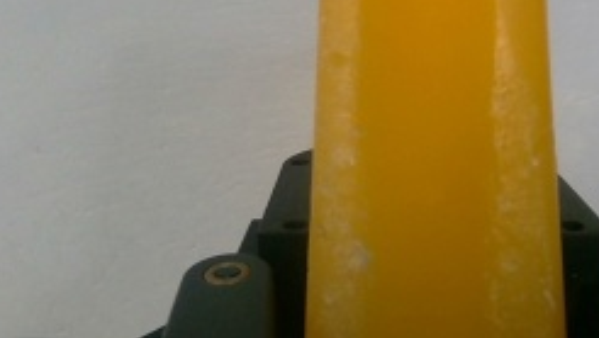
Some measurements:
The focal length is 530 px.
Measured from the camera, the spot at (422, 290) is 6.9 cm away.
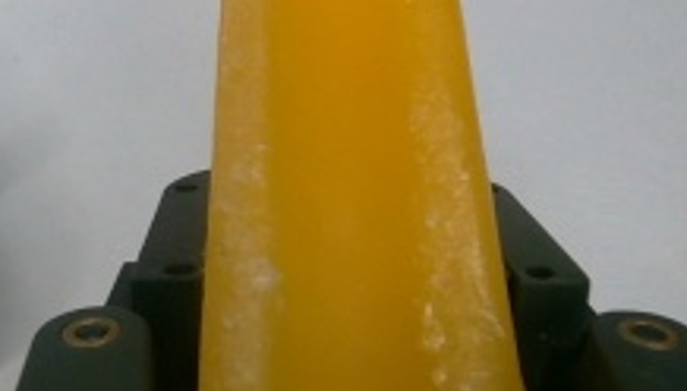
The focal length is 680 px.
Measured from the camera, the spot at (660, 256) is 23.5 cm away.
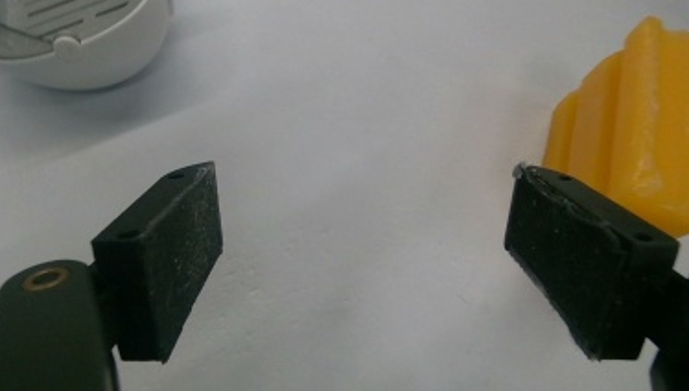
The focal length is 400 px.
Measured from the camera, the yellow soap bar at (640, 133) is 15.3 cm away.
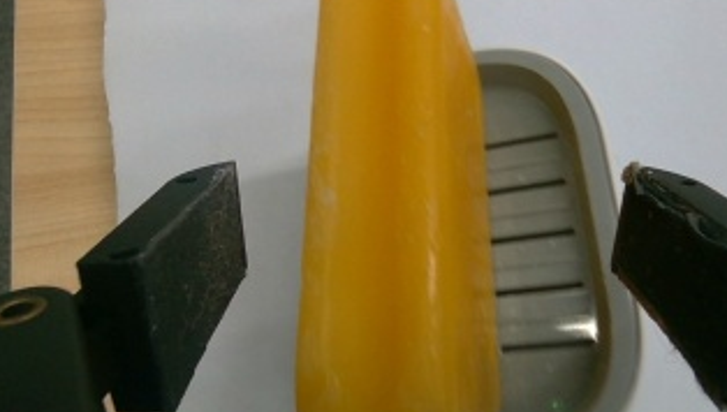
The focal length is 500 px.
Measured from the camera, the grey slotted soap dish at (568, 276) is 15.3 cm away.
